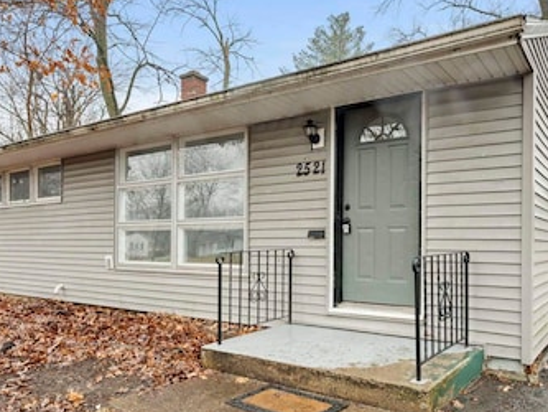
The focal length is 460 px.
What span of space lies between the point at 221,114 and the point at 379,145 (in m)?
1.77

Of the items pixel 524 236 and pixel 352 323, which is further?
pixel 352 323

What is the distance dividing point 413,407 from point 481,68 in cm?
261

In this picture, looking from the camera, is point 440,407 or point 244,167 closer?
point 440,407

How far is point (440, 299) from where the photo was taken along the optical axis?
3.77 m

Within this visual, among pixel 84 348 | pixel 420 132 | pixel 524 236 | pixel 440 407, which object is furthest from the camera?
pixel 84 348

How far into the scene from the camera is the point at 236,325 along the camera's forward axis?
17.8 feet

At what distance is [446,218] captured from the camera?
393 centimetres

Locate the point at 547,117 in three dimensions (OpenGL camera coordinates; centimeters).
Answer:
(266, 85, -421)

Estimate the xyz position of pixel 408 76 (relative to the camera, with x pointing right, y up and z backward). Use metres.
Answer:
(1.13, 1.05, -3.77)

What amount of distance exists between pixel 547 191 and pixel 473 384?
2039mm

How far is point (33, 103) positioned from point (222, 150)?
425 inches

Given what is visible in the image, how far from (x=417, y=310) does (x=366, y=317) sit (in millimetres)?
1402

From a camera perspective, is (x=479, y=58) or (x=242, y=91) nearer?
(x=479, y=58)

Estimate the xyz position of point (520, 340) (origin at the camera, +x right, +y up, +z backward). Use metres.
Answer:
(2.03, -1.10, -3.44)

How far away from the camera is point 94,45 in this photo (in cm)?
1329

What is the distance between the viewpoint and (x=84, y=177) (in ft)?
25.0

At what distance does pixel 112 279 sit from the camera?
23.3 ft

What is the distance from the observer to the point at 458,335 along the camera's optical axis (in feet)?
12.4

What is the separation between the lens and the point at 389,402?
2.92 m

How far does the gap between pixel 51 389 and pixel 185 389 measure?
3.65 ft

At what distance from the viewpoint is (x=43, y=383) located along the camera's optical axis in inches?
159

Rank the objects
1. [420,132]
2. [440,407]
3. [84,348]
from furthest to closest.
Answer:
[84,348] → [420,132] → [440,407]
